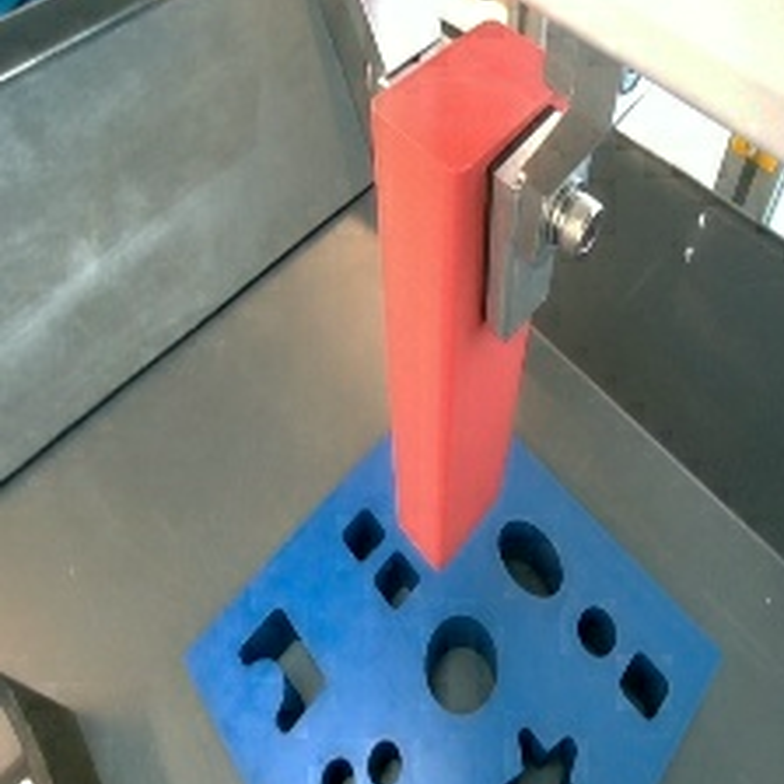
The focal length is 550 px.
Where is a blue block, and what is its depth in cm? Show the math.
Position in the image: (358, 680)
Edge pixels: (208, 631), (698, 631)
Size in pixels = 698 - 208 = 490 px
Actual size ≈ 29.5 cm
Distance = focal length * actual size / size in pixels = 550 * 29.5 / 490 = 33.1 cm
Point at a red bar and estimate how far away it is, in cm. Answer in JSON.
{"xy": [439, 131], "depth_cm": 11.3}
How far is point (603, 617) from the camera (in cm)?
33.2
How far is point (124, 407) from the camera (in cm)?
47.4
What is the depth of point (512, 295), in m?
0.13
